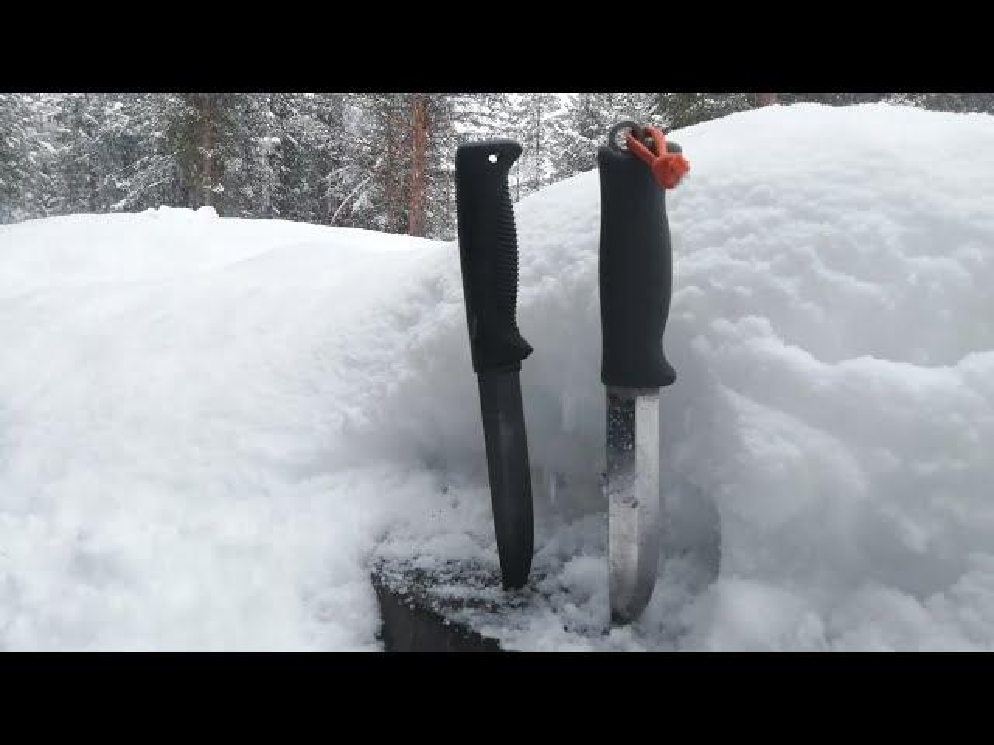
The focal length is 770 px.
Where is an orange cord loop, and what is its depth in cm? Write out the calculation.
Position in the image: (659, 159)
Endpoints: (629, 132), (679, 179)
Span in pixels = √((679 - 629)² + (179 - 132)²) = 69 px
Physical span ≈ 3.5 cm
Distance = focal length × physical span / span in pixels = 770 × 3.5 / 69 = 39.1 cm
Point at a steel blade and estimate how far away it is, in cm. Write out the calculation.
Position in the image: (632, 498)
Endpoints: (629, 620), (632, 390)
Span in pixels = √((632 - 629)² + (620 - 390)²) = 230 px
Physical span ≈ 12.9 cm
Distance = focal length × physical span / span in pixels = 770 × 12.9 / 230 = 43.2 cm
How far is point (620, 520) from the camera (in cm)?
43.4
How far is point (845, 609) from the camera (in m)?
0.397
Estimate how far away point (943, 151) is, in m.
0.502
